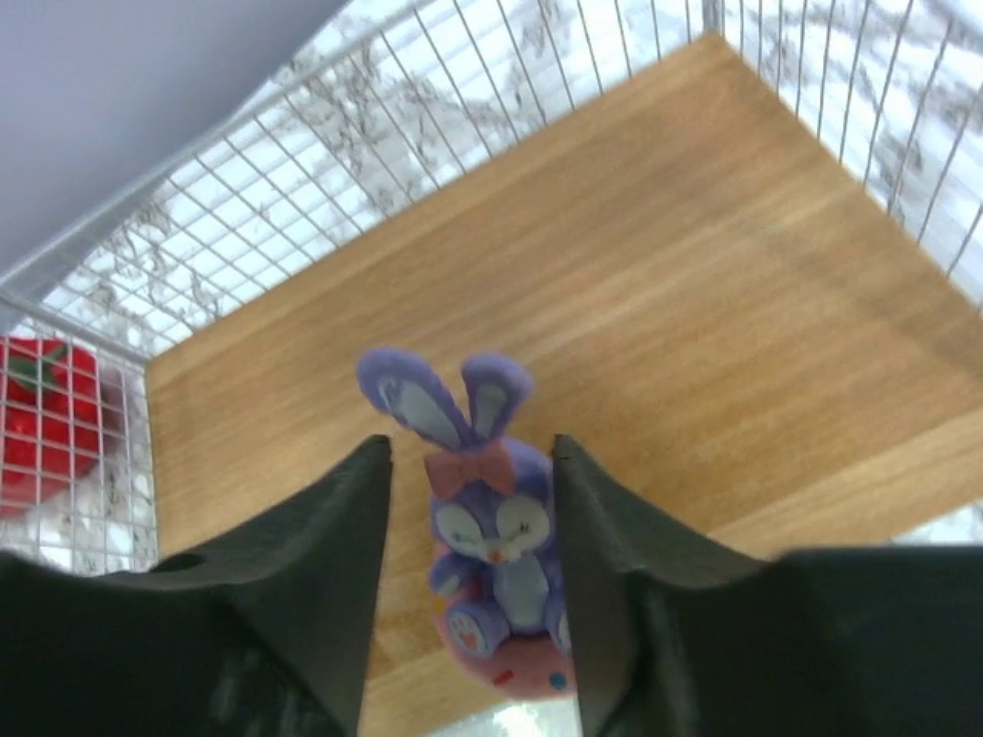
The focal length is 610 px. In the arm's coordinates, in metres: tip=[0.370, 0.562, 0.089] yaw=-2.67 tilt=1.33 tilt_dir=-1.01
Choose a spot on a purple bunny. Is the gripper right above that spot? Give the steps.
Purple bunny: at (489, 479)
Going straight down, the gripper lands at: (470, 451)
Gap right in the picture ≈ 0.004 m
Gap up in the picture ≈ -0.007 m
Picture right, in the arm's axes = (cos(yaw), sin(yaw)) = (cos(-2.67), sin(-2.67)) = (-0.891, -0.454)
Picture up, in the arm's axes = (-sin(yaw), cos(yaw)) = (0.454, -0.891)
Move = gap right × picture right + gap up × picture up = 0.004 × (-0.891, -0.454) + (-0.007) × (0.454, -0.891) = (-0.007, 0.004) m
Target = tip + move = (0.370, 0.562) + (-0.007, 0.004) = (0.363, 0.566) m
Distance to move = √((-0.007)² + 0.004²) = 0.008 m
Lined up (within 0.02 m)? 0.008 < 0.02, so yes
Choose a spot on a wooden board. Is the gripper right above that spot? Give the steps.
Wooden board: at (718, 313)
Going straight down, the gripper lands at: (470, 451)
Gap right in the picture ≈ 0.065 m
Gap up in the picture ≈ 0.053 m
Picture right, in the arm's axes = (cos(yaw), sin(yaw)) = (cos(-2.67), sin(-2.67)) = (-0.891, -0.454)
Picture up, in the arm's axes = (-sin(yaw), cos(yaw)) = (0.454, -0.891)
Move = gap right × picture right + gap up × picture up = 0.065 × (-0.891, -0.454) + 0.053 × (0.454, -0.891) = (-0.034, -0.077) m
Target = tip + move = (0.370, 0.562) + (-0.034, -0.077) = (0.336, 0.485) m
Distance to move = √((-0.034)² + (-0.077)²) = 0.084 m
Lined up (within 0.02 m)? 0.084 ≥ 0.02, so no
